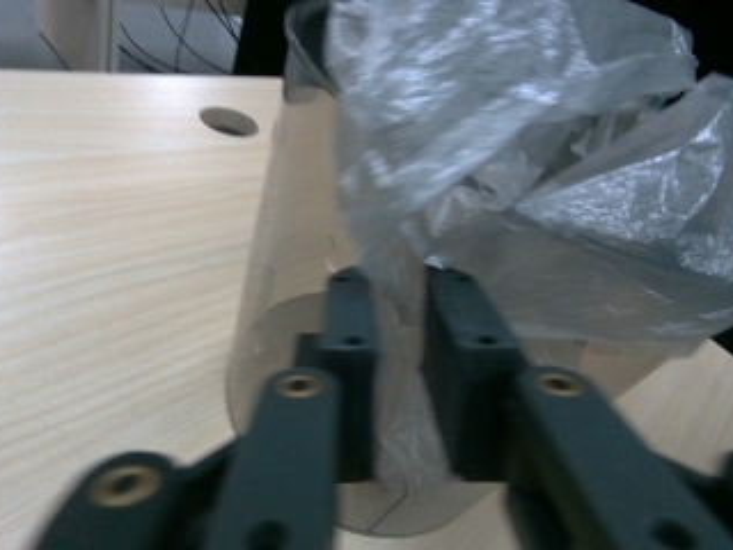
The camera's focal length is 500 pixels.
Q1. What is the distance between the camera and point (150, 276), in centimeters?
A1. 26.1 cm

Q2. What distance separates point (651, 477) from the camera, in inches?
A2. 2.1 in

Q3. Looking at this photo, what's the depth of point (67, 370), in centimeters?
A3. 20.6 cm

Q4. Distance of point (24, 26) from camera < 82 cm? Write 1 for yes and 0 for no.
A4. 0

